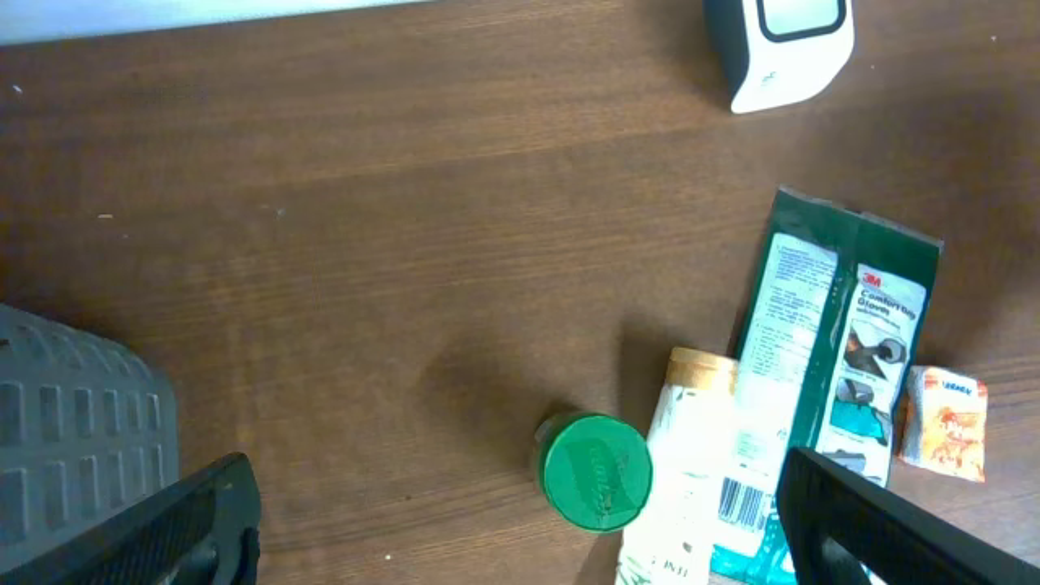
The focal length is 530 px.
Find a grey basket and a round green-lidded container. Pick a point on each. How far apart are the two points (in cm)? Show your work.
Grey basket: at (88, 407), depth ~ 25.9 cm
Round green-lidded container: at (593, 465), depth ~ 30.8 cm
Offset in the image plane ~ 26.1 cm
Depth offset = 30.8 - 25.9 = 4.9 cm
Distance = sqrt(offset in the image plane**2 + depth offset**2) = sqrt(26.1**2 + 4.9**2) = 26.6 cm
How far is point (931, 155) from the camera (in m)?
0.463
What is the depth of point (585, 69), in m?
0.450
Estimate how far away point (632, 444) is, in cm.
31.2
